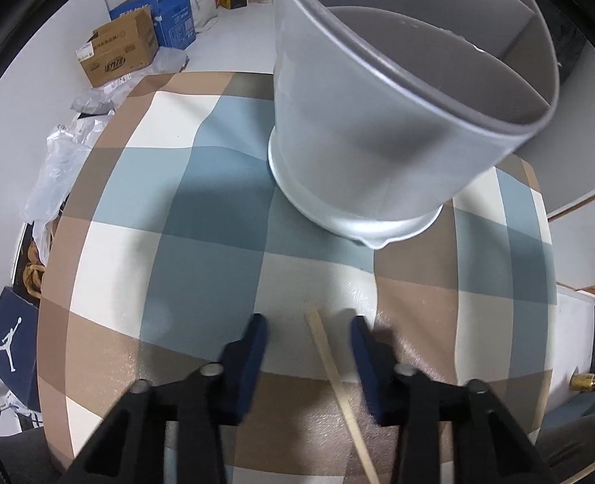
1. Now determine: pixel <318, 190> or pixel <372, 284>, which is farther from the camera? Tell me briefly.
Between pixel <318, 190> and pixel <372, 284>, the object deeper in the scene is pixel <372, 284>.
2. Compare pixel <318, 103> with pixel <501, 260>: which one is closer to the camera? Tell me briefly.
Of the two, pixel <318, 103> and pixel <501, 260>, the one nearest the camera is pixel <318, 103>.
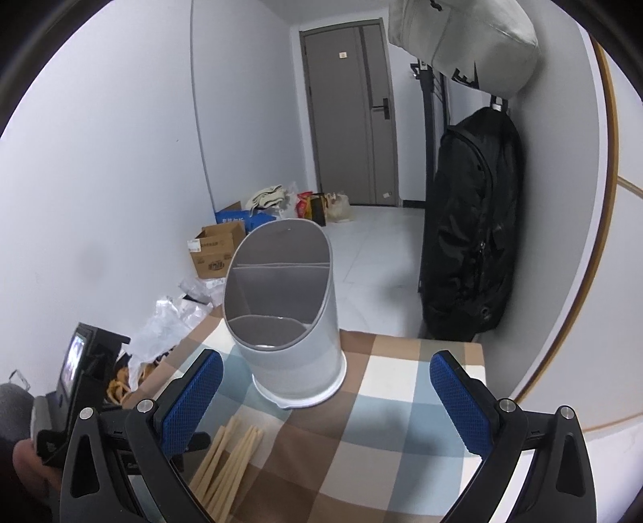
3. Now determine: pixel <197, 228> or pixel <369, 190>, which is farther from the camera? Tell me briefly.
Between pixel <197, 228> and pixel <369, 190>, the object deeper in the scene is pixel <369, 190>.
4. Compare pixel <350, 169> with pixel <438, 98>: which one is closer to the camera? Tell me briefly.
Of the two, pixel <350, 169> and pixel <438, 98>, the one nearest the camera is pixel <438, 98>.
